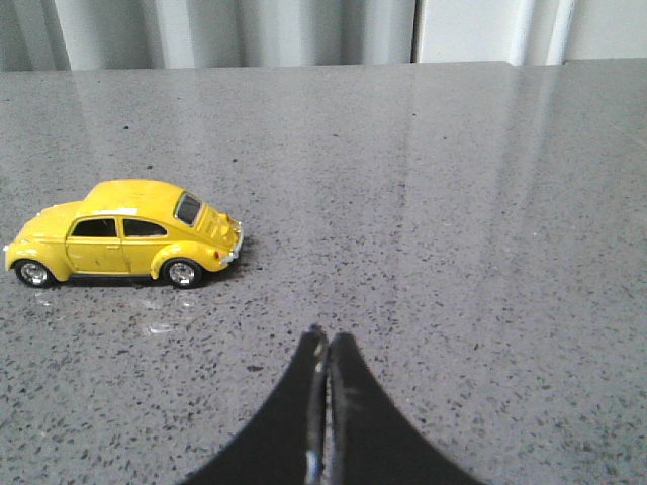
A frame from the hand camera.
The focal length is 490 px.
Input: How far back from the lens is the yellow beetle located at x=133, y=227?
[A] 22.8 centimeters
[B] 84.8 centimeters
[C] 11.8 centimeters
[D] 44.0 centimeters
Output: A
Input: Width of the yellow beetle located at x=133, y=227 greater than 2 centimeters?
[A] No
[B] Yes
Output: B
